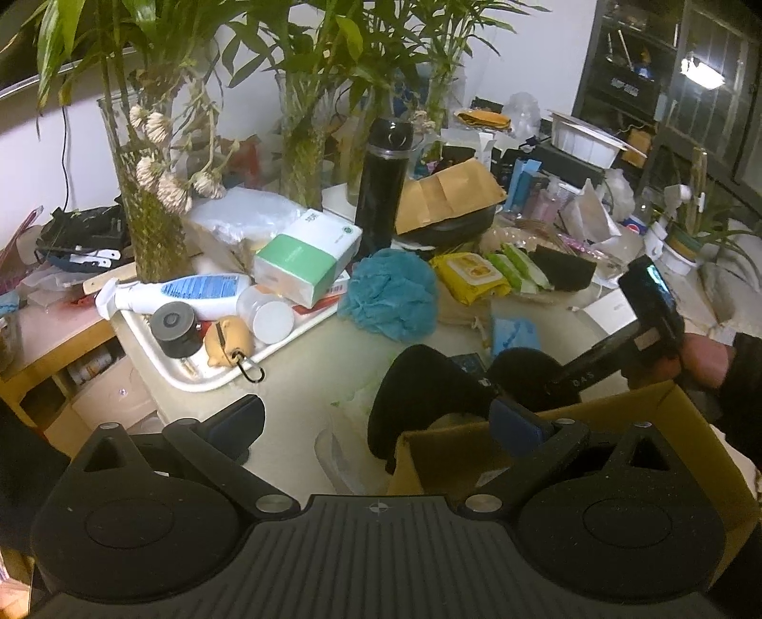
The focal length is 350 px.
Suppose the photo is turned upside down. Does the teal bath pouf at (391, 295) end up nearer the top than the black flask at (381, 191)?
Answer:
Yes.
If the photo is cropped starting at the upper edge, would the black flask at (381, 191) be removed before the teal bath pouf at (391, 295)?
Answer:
Yes.
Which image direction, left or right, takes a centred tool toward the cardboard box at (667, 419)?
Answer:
Right.
